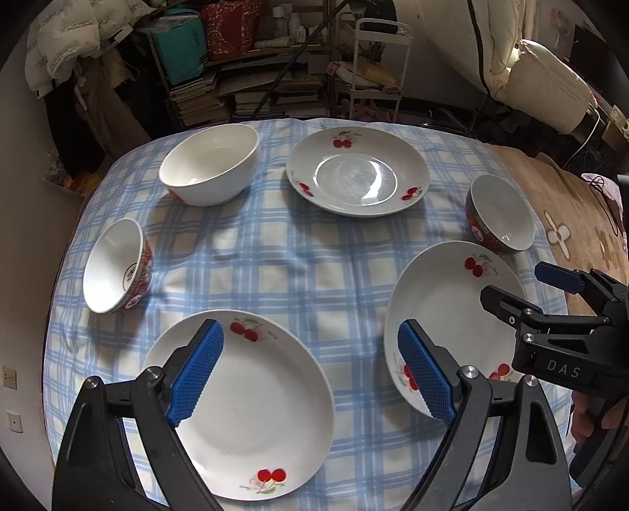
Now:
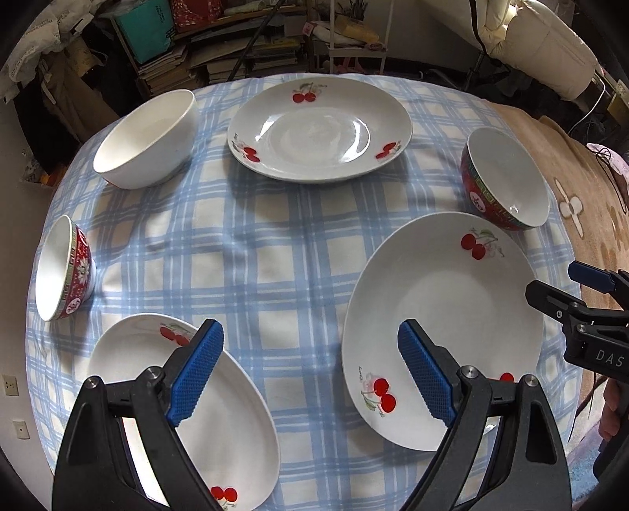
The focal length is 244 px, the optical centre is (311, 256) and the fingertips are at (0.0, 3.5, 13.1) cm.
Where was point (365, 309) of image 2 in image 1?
[399, 312]
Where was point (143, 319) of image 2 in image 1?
[219, 314]
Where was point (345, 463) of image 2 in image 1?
[379, 438]
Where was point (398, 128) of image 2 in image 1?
[419, 175]
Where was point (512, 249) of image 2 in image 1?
[504, 269]
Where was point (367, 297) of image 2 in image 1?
[400, 304]
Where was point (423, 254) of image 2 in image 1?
[437, 272]
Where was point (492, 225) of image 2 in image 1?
[488, 250]
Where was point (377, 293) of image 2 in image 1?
[406, 301]
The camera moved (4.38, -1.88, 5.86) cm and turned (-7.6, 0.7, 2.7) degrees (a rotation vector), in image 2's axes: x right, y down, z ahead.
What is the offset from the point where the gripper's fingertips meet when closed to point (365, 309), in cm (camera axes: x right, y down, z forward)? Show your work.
Same point in image 1: (399, 312)
Lens distortion: too large to triangulate
Depth by eye ≈ 16.3 cm
Right of the camera ≈ 3.8 cm
Down from the camera ≈ 3.7 cm
Offset = (right, down, depth) - fingertips = (3.8, 3.7, 16.3) - (0.0, 3.5, 13.1) = (3.8, 0.2, 3.2) cm
Is that point where the fingertips would close? no
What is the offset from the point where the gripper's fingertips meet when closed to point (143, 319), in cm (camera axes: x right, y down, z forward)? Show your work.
Same point in image 1: (219, 314)
Lens distortion: too large to triangulate
Depth by eye ≈ 14.6 cm
Right of the camera ≈ -12.5 cm
Down from the camera ≈ 4.7 cm
Offset = (right, down, depth) - fingertips = (-12.5, 4.7, 14.6) - (0.0, 3.5, 13.1) = (-12.5, 1.2, 1.5) cm
Is that point where the fingertips would close? no
